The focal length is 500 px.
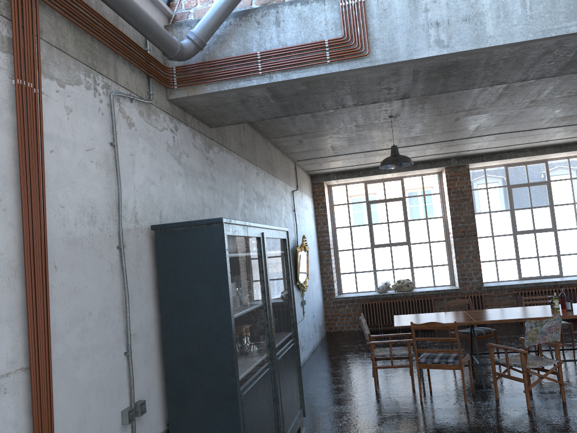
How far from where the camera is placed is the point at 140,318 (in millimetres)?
3520

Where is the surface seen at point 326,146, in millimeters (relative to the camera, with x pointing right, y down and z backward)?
(704, -1287, -9243)

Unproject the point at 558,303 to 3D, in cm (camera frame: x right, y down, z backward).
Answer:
(364, 117, -674)

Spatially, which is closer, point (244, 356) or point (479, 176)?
point (244, 356)

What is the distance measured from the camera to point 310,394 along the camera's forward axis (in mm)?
7035

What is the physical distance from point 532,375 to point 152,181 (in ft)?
19.4

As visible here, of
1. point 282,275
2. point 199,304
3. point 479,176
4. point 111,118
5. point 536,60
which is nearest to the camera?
point 111,118

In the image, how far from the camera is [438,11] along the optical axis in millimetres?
3936

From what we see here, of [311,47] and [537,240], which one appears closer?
[311,47]

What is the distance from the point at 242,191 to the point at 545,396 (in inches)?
175

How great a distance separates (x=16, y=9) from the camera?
2.55 m

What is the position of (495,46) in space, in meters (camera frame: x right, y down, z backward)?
(1.60, -1.31, -3.85)

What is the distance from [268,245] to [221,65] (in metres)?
1.81

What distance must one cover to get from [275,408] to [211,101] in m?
2.86

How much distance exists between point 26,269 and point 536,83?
639 centimetres

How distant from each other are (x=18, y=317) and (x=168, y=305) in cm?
137

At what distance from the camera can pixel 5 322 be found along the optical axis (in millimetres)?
2308

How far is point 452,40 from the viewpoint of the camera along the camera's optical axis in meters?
3.90

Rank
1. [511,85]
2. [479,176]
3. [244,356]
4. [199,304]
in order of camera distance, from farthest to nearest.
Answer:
1. [479,176]
2. [511,85]
3. [244,356]
4. [199,304]

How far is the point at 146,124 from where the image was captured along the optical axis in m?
3.94

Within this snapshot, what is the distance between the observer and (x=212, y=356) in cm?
360

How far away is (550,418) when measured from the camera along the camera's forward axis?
5299 mm

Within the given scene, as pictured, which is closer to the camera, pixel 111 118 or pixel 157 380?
pixel 111 118
